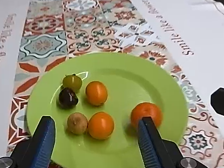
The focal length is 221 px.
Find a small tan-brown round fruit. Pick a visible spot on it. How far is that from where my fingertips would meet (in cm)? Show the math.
Where the fingertips would meet: pixel (96, 123), depth ≈ 13.1 cm
Small tan-brown round fruit: pixel (77, 124), depth ≈ 26.1 cm
Forward = object depth - fingertip depth = 26.1 - 13.1 = 13.0 cm
Right of the fingertips ≈ -2.2 cm
Down from the fingertips ≈ 3.6 cm
Total distance = sqrt(forward^2 + right^2 + down^2) = sqrt(13.0^2 + (-2.2)^2 + 3.6^2) = 13.7 cm
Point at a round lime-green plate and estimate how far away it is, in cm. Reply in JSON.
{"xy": [120, 66], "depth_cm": 36.3}
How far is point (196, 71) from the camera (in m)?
0.371
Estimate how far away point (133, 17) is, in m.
0.536
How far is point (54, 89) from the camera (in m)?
0.325
